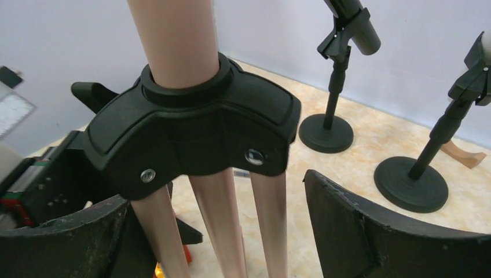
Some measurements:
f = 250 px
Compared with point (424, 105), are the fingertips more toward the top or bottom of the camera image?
Bottom.
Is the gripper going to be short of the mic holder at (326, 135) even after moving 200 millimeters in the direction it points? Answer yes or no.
Yes.
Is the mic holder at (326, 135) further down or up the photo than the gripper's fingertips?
Up.
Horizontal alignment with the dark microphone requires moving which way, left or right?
Right.
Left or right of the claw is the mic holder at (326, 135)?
Right.
